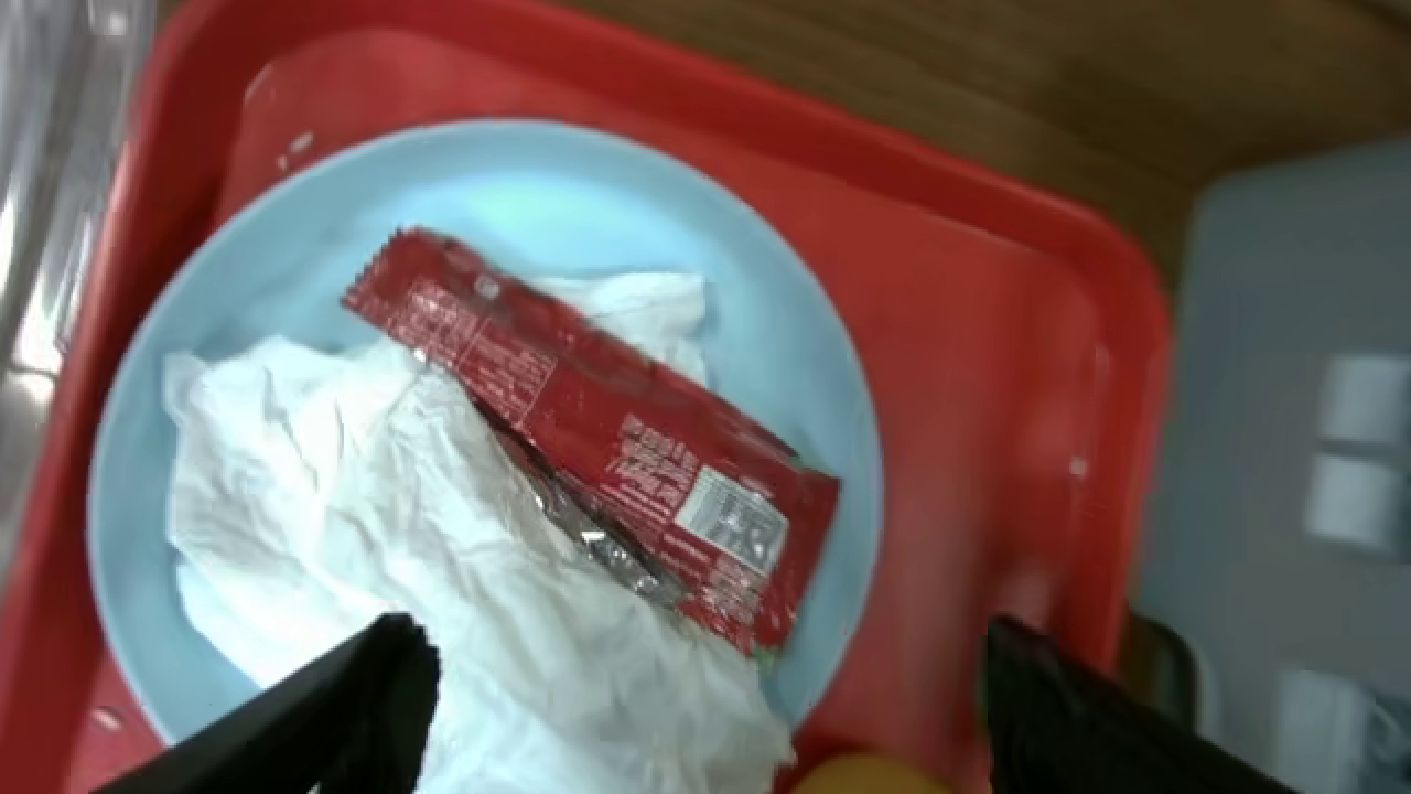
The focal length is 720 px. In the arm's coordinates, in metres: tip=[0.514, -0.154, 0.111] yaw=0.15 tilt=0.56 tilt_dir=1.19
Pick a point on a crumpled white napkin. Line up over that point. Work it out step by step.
Crumpled white napkin: pixel (378, 530)
Spot straight below the gripper: (594, 540)
Error right in the image ≈ -0.050 m
Error up in the image ≈ 0.004 m
Image right, in the arm's axes = (cos(yaw), sin(yaw)) = (cos(0.15), sin(0.15)) = (0.989, 0.149)
Image up, in the arm's axes = (-sin(yaw), cos(yaw)) = (-0.149, 0.989)
Move = error right × image right + error up × image up = -0.050 × (0.989, 0.149) + 0.004 × (-0.149, 0.989) = (-0.050, -0.003) m
Goal = tip + move = (0.514, -0.154) + (-0.050, -0.003) = (0.464, -0.157) m
Length of the move = √((-0.050)² + (-0.003)²) = 0.050 m
Lined up to begin with (within 0.02 m)? 0.050 ≥ 0.02, so no
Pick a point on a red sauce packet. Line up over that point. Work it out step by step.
Red sauce packet: pixel (596, 420)
Spot straight below the gripper: (594, 540)
Error right in the image ≈ 0.001 m
Error up in the image ≈ 0.030 m
Image right, in the arm's axes = (cos(yaw), sin(yaw)) = (cos(0.15), sin(0.15)) = (0.989, 0.149)
Image up, in the arm's axes = (-sin(yaw), cos(yaw)) = (-0.149, 0.989)
Move = error right × image right + error up × image up = 0.001 × (0.989, 0.149) + 0.030 × (-0.149, 0.989) = (-0.003, 0.030) m
Goal = tip + move = (0.514, -0.154) + (-0.003, 0.030) = (0.511, -0.124) m
Length of the move = √((-0.003)² + 0.030²) = 0.030 m
Lined up to begin with (within 0.02 m)? 0.030 ≥ 0.02, so no
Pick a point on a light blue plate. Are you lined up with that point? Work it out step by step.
Light blue plate: pixel (761, 320)
Spot straight below the gripper: (594, 540)
Error right in the image ≈ 0.049 m
Error up in the image ≈ 0.059 m
Image right, in the arm's axes = (cos(yaw), sin(yaw)) = (cos(0.15), sin(0.15)) = (0.989, 0.149)
Image up, in the arm's axes = (-sin(yaw), cos(yaw)) = (-0.149, 0.989)
Move = error right × image right + error up × image up = 0.049 × (0.989, 0.149) + 0.059 × (-0.149, 0.989) = (0.040, 0.066) m
Goal = tip + move = (0.514, -0.154) + (0.040, 0.066) = (0.554, -0.088) m
Length of the move = √(0.040² + 0.066²) = 0.077 m
Lined up (within 0.02 m)? 0.077 ≥ 0.02, so no
